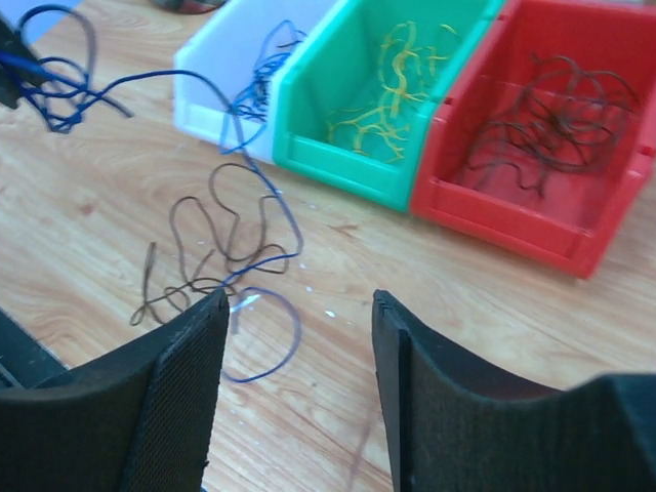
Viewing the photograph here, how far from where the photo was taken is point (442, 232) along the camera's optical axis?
0.328 metres

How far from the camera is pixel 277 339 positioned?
31.4cm

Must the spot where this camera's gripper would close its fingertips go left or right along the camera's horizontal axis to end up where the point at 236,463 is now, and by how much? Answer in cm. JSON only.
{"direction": "left", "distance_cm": 4.9}

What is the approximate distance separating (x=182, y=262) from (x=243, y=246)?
0.054 m

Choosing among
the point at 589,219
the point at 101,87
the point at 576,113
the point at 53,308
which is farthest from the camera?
the point at 101,87

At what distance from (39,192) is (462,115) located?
1.402ft

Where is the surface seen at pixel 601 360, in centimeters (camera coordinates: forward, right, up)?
(26.3, 16.2, -6.8)

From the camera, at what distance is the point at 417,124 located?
0.937 ft

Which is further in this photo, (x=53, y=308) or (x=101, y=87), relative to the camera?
(x=101, y=87)

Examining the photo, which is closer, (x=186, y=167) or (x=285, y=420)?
(x=285, y=420)

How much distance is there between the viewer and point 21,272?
1.324 feet

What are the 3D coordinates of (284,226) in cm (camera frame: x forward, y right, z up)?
(36.3, -3.6, 1.6)

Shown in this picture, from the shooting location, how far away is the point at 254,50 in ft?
1.466

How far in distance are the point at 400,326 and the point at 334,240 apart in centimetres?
24.0

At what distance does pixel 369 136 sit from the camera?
0.382 metres

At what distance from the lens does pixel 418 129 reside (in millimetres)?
286

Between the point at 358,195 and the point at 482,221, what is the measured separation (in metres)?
0.111

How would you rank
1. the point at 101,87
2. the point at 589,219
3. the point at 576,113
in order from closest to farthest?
the point at 589,219 → the point at 576,113 → the point at 101,87

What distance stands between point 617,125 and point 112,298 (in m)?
0.414

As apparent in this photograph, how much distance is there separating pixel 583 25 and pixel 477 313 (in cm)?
21.5

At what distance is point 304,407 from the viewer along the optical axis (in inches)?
11.26

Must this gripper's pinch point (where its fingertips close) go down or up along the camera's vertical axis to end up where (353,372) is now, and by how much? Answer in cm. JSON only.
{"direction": "down", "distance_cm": 6.5}

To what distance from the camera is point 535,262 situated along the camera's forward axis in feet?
0.987

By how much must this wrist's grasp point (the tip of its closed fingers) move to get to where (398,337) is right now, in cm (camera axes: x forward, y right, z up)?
(-4.9, 2.5, -0.2)

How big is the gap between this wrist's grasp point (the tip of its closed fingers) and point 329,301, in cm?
17.3

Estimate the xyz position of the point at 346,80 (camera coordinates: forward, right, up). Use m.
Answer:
(0.387, 0.017, 0.146)

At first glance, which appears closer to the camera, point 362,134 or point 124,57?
point 362,134
